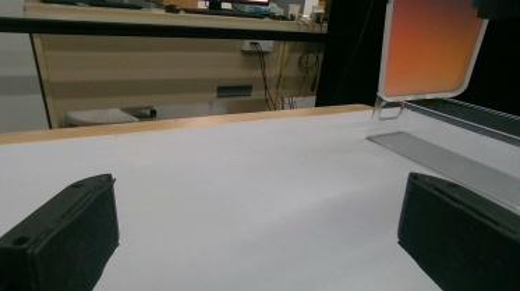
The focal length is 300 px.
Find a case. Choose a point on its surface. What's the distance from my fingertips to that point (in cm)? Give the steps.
Where the fingertips would meet: at (250, 187), depth ~ 11.4 cm
Case: at (428, 48), depth ~ 27.1 cm
Forward = object depth - fingertip depth = 27.1 - 11.4 = 15.7 cm
Right of the fingertips ~ 17.4 cm
Down from the fingertips ~ -11.5 cm
Total distance = sqrt(forward**2 + right**2 + down**2) = sqrt(15.7**2 + 17.4**2 + (-11.5)**2) = 26.1 cm
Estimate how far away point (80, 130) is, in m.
0.479
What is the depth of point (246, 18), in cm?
143.7
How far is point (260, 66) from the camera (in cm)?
162.0
